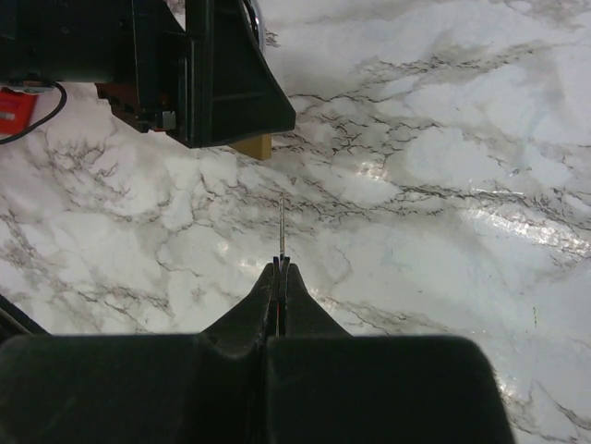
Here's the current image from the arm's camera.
> dist the surface at (x=502, y=208) to the thin key at (x=282, y=227)? Use a full sentence.
In the real scene, the surface at (x=502, y=208) and the thin key at (x=282, y=227) are separated by 16.6 cm, point to point.
> Could you estimate how far the thin key at (x=282, y=227) is from the camera? Use a full sentence.
The depth of the thin key at (x=282, y=227) is 30.6 cm.
> Which of these is closer to the viewer: the surface at (x=317, y=69) or the surface at (x=187, y=24)? Use a full sentence.
Of the two, the surface at (x=317, y=69) and the surface at (x=187, y=24), the one nearest the camera is the surface at (x=187, y=24).
> What depth does the camera see the surface at (x=348, y=135) at? Use a full sentence.
The distance between the camera and the surface at (x=348, y=135) comes out to 28.9 cm.
> What is the distance between the camera and the surface at (x=24, y=103)? Use a full sentence.
The surface at (x=24, y=103) is at a depth of 40.6 cm.
> Which is the more distant of the surface at (x=187, y=314) and the surface at (x=502, y=208)? Use a full sentence.
Of the surface at (x=187, y=314) and the surface at (x=502, y=208), the camera is farther from the surface at (x=187, y=314).
> what is distance of the surface at (x=575, y=75) to the camera
Use a full sentence.
The camera depth at the surface at (x=575, y=75) is 23.5 cm.
